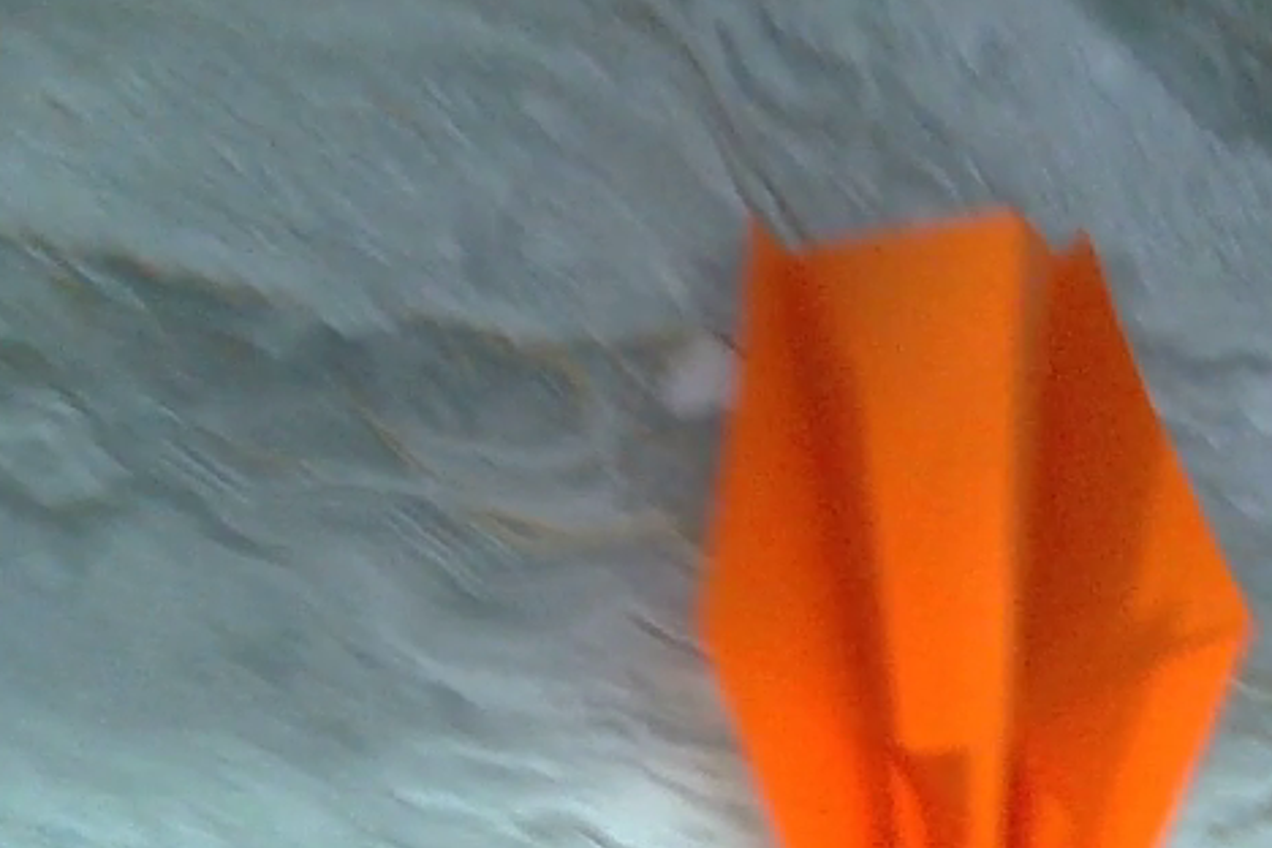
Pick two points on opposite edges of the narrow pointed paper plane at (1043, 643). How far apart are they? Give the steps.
Real size ≈ 11.0 cm
Endpoints: (750, 759), (1229, 571)
Size in pixels = √((1229 - 750)² + (759 - 571)²) = 515 px
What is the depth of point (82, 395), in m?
0.218
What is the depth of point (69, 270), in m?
0.223
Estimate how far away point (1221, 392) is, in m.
0.244
